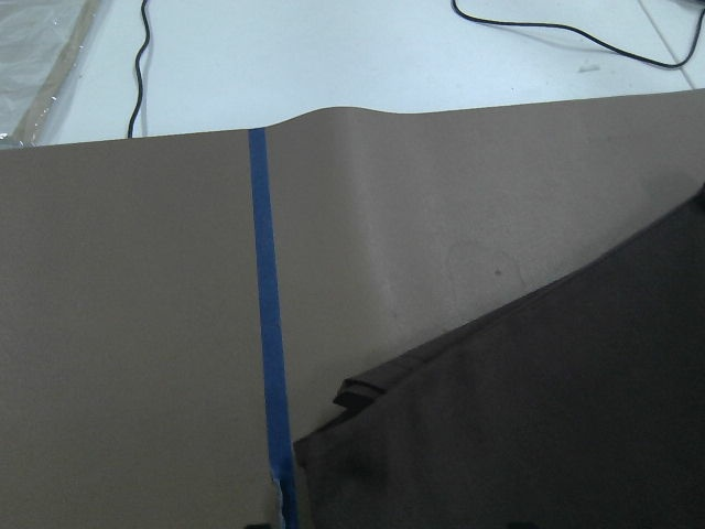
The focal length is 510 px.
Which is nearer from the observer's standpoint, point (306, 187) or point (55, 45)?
point (306, 187)

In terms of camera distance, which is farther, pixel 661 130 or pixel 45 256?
pixel 661 130

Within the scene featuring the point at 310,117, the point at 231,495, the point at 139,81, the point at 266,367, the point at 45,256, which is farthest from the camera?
the point at 139,81

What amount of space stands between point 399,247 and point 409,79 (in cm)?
26.7

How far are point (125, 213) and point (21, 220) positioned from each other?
5.6 centimetres

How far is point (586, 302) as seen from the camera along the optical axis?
265 millimetres

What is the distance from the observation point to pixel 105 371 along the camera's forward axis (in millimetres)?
242

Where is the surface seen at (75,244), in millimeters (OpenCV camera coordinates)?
(-149, -13, 275)

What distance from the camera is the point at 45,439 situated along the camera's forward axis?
0.746 ft

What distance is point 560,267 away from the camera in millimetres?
275

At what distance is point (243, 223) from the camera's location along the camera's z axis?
28.3cm

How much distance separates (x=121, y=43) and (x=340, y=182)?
0.34m

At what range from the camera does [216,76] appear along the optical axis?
0.48 metres

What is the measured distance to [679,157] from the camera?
0.31 meters

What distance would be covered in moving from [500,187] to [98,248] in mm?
226

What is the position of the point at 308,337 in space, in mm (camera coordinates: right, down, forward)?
(-22, 35, 252)

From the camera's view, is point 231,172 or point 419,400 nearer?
point 419,400

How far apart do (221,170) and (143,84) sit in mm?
235

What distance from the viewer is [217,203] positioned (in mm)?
289

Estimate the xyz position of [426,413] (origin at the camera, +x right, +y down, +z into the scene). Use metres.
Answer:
(0.034, 0.067, 0.235)

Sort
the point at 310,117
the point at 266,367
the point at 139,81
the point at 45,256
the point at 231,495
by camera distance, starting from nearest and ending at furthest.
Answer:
1. the point at 231,495
2. the point at 266,367
3. the point at 45,256
4. the point at 310,117
5. the point at 139,81

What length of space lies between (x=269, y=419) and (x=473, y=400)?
0.310ft

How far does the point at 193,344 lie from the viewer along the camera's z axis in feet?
0.82
